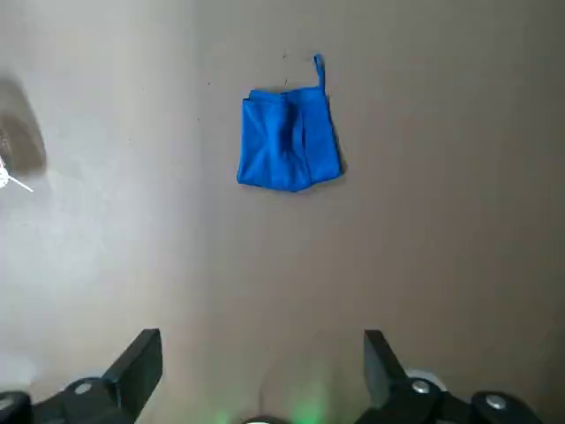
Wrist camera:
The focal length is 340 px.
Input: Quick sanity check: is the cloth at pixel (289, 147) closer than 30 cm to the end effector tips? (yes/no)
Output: No
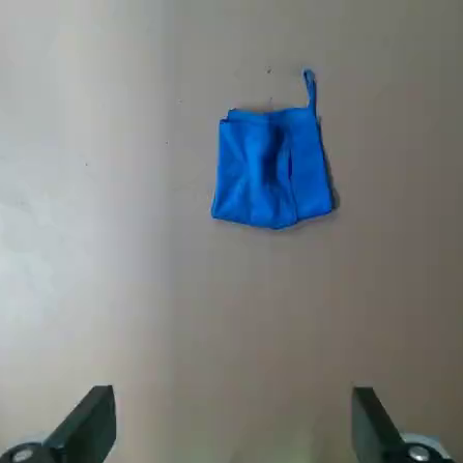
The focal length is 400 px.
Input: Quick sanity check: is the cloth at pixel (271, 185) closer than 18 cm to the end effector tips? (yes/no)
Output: No
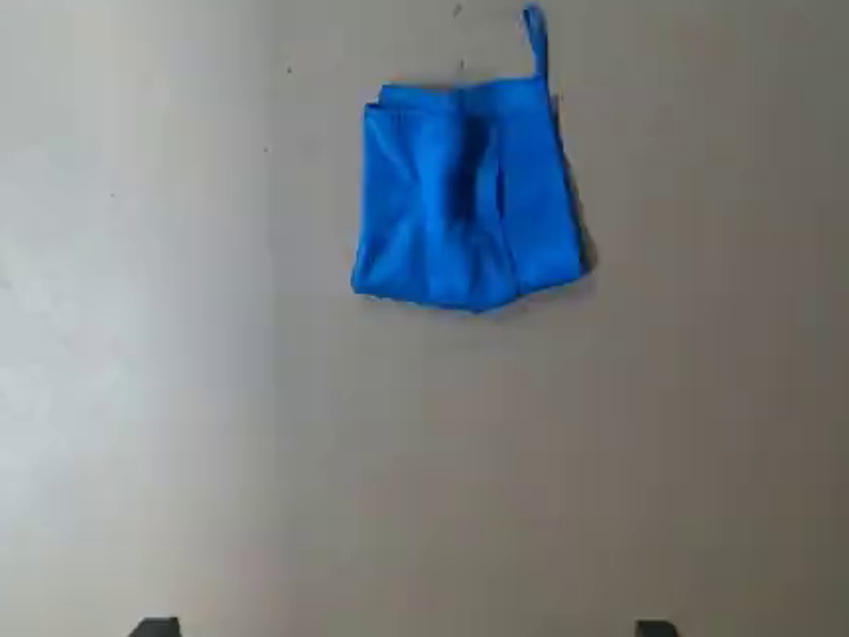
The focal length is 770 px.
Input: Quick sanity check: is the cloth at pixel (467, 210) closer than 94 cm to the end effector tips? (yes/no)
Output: Yes
